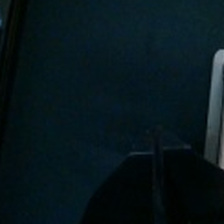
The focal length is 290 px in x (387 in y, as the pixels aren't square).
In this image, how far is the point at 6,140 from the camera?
0.30 m

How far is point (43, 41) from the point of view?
0.29 metres

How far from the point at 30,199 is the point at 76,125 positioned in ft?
0.24

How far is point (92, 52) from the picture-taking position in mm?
279

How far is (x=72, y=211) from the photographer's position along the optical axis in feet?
0.90

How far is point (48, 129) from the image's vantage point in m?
0.29

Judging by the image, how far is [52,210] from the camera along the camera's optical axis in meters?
0.28

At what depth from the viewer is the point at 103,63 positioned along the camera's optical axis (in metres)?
0.27

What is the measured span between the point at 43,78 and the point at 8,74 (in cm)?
3.3

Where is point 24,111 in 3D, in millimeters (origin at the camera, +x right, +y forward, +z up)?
(-84, 292, 1)

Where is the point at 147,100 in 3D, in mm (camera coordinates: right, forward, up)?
(33, 259, 8)

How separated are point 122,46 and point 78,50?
4.5 centimetres

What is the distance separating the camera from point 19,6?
29.0 centimetres

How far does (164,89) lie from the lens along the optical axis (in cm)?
25.5

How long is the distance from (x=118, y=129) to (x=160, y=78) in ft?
0.17

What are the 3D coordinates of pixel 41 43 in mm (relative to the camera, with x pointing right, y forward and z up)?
(-70, 295, 52)

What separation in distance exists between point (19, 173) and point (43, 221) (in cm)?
4.4

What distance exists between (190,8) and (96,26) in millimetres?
90
